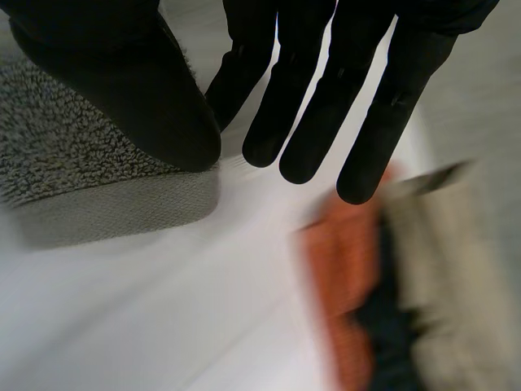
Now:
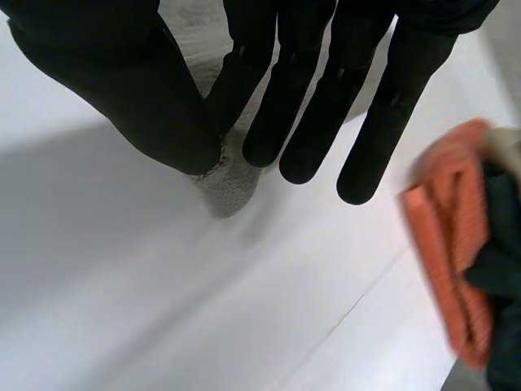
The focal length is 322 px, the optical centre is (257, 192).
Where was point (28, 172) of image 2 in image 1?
out of view
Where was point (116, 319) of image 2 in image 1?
out of view
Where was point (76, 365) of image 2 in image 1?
out of view
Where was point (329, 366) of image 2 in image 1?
out of view
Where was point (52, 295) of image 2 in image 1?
out of view
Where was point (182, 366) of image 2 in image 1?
out of view
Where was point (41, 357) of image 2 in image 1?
out of view
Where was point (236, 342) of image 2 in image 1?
out of view
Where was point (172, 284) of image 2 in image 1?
out of view
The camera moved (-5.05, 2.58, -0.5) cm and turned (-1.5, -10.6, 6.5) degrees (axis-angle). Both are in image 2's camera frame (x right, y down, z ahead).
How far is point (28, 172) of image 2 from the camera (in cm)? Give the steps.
In image 1: out of view, so can't triangulate
Depth by eye ≈ 15.2 cm
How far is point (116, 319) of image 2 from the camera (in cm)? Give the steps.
In image 1: out of view, so can't triangulate
Depth by eye ≈ 16.4 cm
